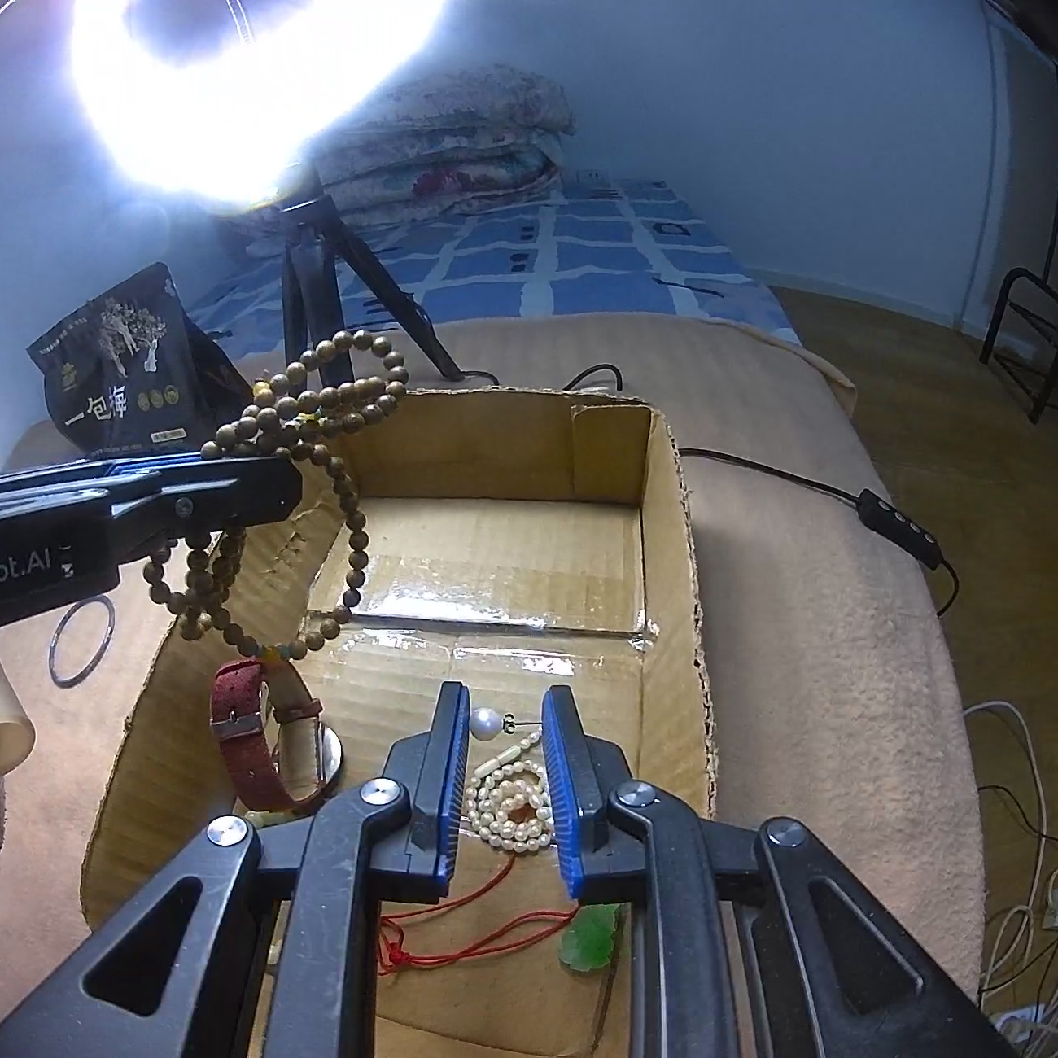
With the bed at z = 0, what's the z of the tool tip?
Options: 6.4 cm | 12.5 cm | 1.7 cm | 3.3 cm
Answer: 6.4 cm
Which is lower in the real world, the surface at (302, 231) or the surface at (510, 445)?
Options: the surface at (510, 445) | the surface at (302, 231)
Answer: the surface at (510, 445)
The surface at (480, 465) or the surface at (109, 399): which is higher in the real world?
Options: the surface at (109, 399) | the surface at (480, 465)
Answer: the surface at (109, 399)
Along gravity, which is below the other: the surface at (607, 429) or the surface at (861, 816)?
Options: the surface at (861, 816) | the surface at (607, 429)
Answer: the surface at (861, 816)
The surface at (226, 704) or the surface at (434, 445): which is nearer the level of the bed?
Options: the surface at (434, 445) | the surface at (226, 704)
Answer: the surface at (434, 445)
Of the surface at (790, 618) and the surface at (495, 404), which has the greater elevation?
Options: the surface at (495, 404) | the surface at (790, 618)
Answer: the surface at (495, 404)
